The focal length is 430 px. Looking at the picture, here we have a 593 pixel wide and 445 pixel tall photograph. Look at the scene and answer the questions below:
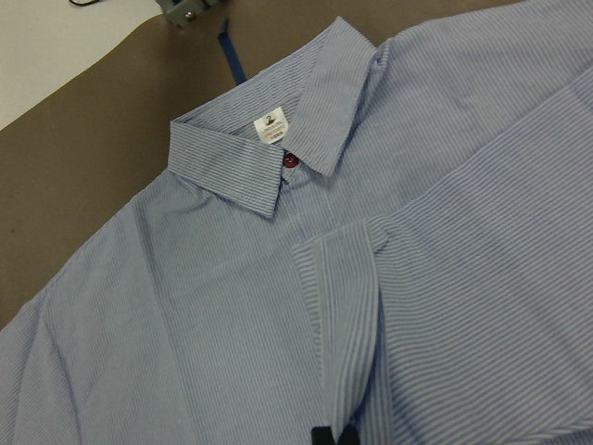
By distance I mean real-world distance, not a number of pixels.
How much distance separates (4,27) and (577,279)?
814 mm

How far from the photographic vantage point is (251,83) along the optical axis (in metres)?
0.35

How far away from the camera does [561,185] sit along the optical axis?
0.26 metres

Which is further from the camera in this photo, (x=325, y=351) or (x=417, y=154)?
(x=417, y=154)

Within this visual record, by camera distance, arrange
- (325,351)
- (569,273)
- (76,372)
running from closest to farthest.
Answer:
(325,351) → (569,273) → (76,372)

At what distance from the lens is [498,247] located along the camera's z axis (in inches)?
10.44

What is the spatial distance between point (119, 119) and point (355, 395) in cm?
33.9

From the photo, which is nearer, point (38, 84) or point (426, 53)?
point (426, 53)

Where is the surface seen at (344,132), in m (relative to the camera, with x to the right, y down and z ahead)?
(0.033, -0.064, 0.308)

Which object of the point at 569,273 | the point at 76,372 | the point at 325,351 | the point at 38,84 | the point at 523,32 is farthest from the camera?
the point at 38,84

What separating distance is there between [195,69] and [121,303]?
0.700ft

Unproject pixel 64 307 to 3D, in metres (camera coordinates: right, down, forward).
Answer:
(-0.210, 0.078, 0.385)

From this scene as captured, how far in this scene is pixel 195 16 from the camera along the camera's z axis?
0.38 metres

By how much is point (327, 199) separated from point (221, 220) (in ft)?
0.29

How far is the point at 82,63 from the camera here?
58.4 centimetres

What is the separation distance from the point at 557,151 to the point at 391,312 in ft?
0.47

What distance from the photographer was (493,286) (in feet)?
0.86

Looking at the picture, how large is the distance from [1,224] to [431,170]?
418mm

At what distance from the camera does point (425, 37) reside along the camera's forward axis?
0.996 feet

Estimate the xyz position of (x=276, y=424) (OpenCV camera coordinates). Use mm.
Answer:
(-15, 140, 295)

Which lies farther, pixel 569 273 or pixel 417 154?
pixel 417 154

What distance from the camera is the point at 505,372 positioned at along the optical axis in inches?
9.59

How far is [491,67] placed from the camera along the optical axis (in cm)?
28.8
